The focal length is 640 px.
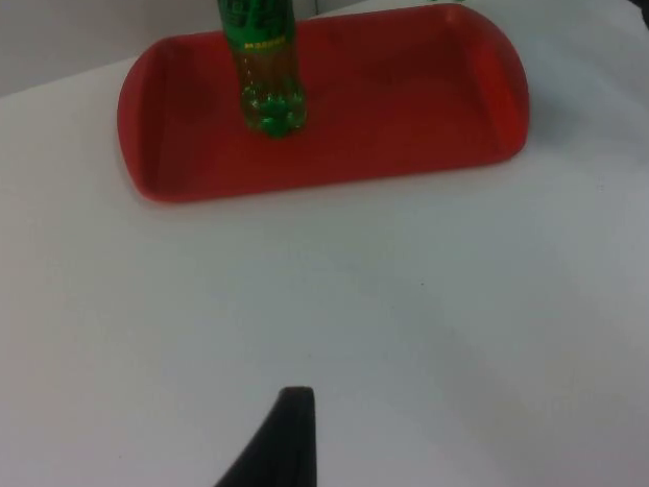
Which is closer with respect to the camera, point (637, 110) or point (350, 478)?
point (350, 478)

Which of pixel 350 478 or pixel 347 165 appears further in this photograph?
pixel 347 165

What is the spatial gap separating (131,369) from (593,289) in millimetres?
344

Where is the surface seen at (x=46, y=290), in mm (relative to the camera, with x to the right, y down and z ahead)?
(-222, 38, 517)

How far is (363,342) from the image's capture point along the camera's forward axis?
0.463 metres

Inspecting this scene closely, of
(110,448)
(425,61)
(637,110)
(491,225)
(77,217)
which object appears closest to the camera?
(110,448)

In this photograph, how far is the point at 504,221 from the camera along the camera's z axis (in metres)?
0.529

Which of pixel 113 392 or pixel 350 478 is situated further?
pixel 113 392

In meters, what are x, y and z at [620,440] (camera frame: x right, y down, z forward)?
(0.186, 0.124, 0.402)

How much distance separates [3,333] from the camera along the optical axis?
1.614ft

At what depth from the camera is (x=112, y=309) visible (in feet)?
1.640

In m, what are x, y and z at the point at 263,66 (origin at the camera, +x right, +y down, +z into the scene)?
(-0.053, -0.153, 0.558)

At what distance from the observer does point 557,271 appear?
49.1 centimetres

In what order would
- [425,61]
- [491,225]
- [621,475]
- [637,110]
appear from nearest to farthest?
[621,475], [491,225], [637,110], [425,61]

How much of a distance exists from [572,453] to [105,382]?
31.7cm

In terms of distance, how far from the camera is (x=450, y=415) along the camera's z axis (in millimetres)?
422

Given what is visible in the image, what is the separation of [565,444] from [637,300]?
132mm

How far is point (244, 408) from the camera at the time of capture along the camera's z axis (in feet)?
1.431

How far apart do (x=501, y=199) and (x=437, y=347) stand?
6.31 inches

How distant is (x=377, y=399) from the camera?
433 mm

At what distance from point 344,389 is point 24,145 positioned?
417 millimetres

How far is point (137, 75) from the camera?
64.4cm

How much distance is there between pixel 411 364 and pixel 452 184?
18.6 centimetres
